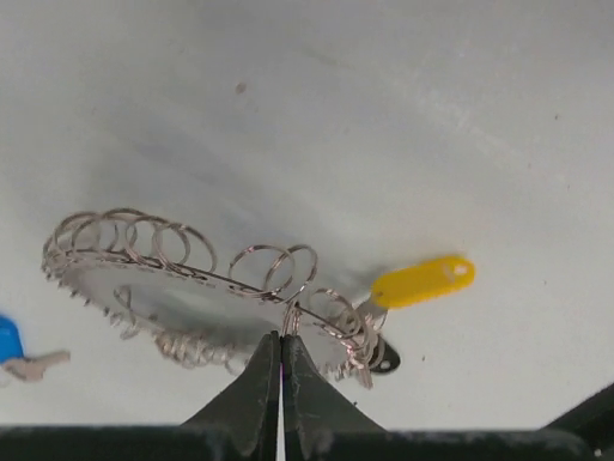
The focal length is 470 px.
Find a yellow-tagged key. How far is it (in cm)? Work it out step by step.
Pixel: (435, 278)
Edges: (371, 297), (474, 266)
Apparent size = √((474 - 371)² + (297 - 266)²) = 108 px
Real size ≈ 5.1 cm
Distance = focal length · real size / apparent size = 470 · 5.1 / 108 = 22.2 cm
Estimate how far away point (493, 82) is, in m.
0.175
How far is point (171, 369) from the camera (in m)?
0.298
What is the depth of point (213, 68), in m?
0.186
